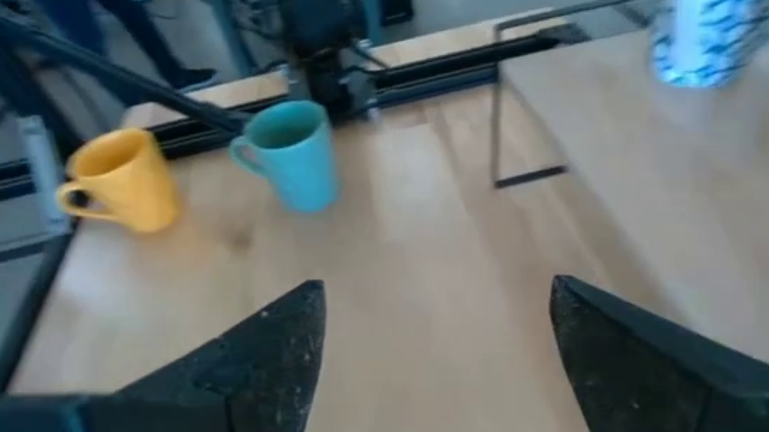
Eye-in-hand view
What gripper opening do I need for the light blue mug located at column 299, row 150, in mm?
115 mm
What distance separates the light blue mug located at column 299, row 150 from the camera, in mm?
460 mm
